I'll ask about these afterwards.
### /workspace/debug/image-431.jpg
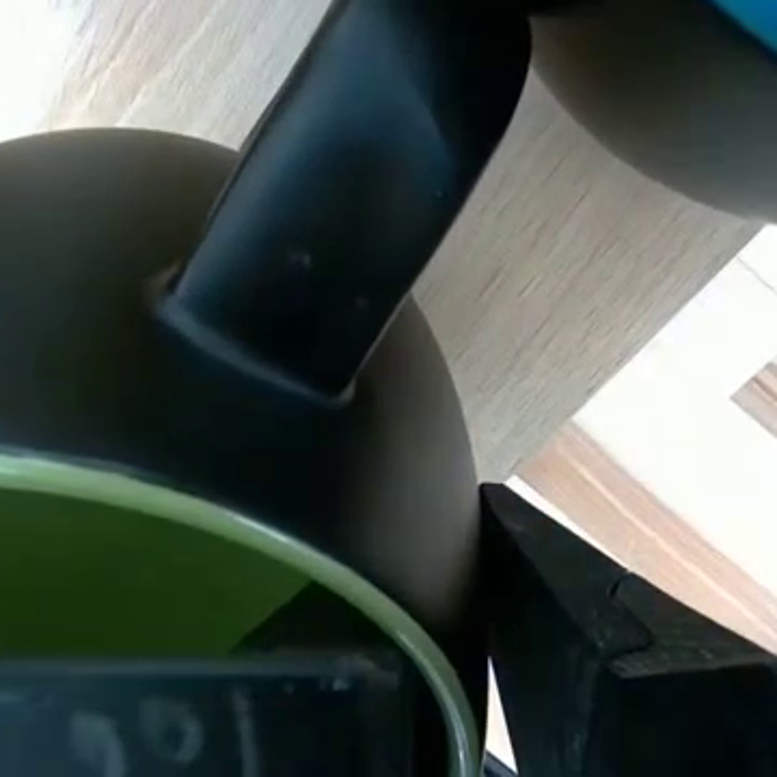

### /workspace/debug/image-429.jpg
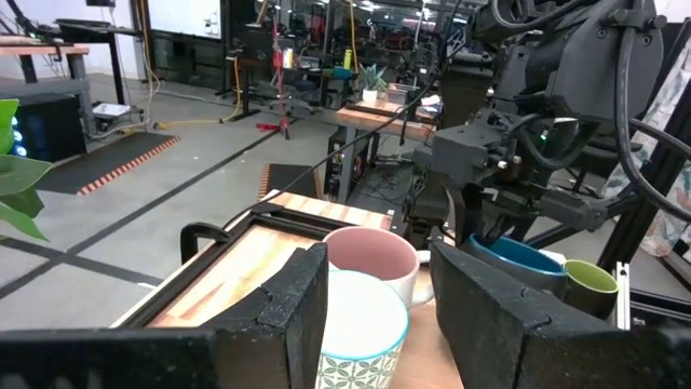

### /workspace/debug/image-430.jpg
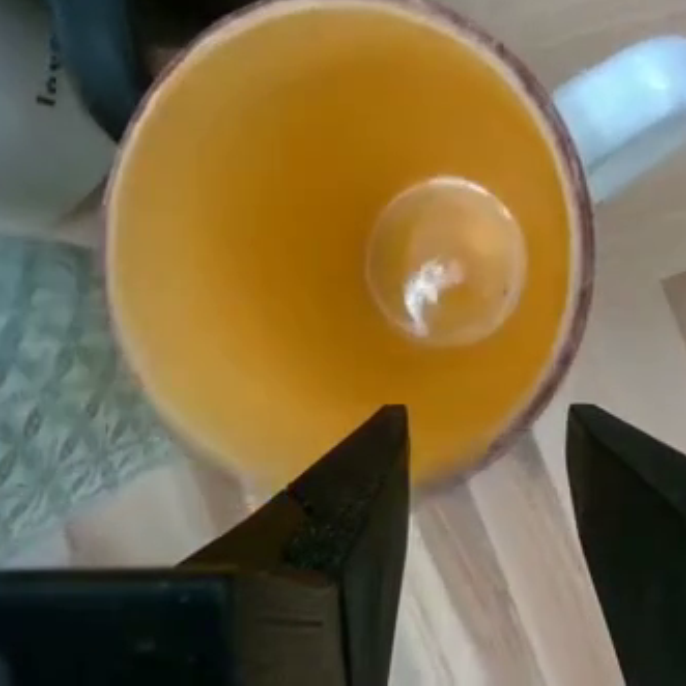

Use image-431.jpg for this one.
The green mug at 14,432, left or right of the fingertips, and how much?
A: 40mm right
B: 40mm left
B

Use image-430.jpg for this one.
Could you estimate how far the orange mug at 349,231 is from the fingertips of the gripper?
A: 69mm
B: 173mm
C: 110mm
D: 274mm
A

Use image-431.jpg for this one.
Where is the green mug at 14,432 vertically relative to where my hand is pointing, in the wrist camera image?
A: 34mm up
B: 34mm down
A

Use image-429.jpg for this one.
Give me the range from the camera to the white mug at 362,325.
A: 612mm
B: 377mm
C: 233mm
C

